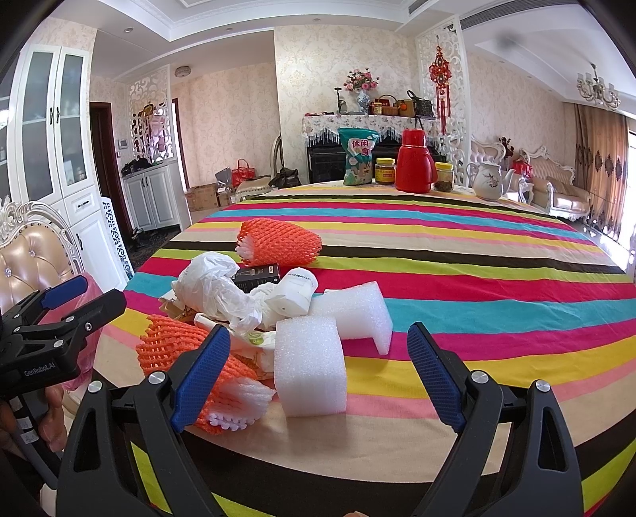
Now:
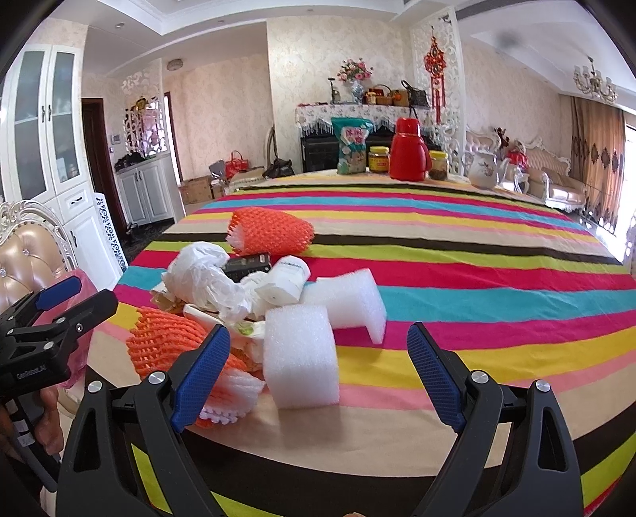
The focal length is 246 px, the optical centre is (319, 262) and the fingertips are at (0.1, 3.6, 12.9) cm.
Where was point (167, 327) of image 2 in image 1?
[178, 336]
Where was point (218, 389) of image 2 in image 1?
[227, 396]
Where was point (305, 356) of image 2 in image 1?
[315, 367]
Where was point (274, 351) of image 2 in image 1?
[284, 361]
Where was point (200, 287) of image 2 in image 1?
[211, 297]
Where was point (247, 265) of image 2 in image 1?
[257, 276]
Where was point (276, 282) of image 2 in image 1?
[285, 293]
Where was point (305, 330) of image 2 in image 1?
[315, 341]
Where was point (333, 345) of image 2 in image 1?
[341, 356]
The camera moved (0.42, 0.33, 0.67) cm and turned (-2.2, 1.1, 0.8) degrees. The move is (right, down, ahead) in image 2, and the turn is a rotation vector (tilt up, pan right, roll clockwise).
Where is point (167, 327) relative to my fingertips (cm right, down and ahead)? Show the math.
Same point in image 1: (178, 336)
Lens distortion: too large to triangulate
Estimated depth ≈ 17.1 cm
Right of the camera ≈ -12.8 cm
Down from the camera ≈ 5.5 cm
From the fingertips = (right, down, depth) − fingertips = (-12.8, 5.5, 17.1) − (0.1, 3.6, 12.9) = (-12.9, 1.9, 4.2) cm
Between the fingers? no
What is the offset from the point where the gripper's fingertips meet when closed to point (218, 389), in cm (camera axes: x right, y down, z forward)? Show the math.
Same point in image 1: (227, 396)
Lens distortion: too large to triangulate
Estimated depth ≈ 14.4 cm
Right of the camera ≈ -7.0 cm
Down from the camera ≈ 8.9 cm
From the fingertips = (right, down, depth) − fingertips = (-7.0, 8.9, 14.4) − (0.1, 3.6, 12.9) = (-7.1, 5.3, 1.5) cm
Between the fingers? no
